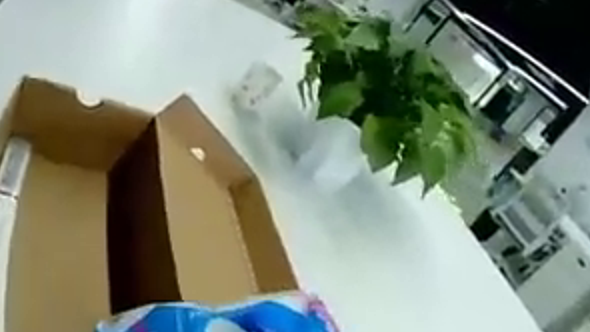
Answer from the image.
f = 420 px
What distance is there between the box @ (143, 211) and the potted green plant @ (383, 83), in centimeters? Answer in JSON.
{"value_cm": 42.4}
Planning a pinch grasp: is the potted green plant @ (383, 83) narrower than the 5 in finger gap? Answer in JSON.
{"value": false}
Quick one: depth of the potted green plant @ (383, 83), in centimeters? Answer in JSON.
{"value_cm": 63.5}
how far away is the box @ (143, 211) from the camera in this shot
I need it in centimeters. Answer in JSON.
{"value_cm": 33.6}
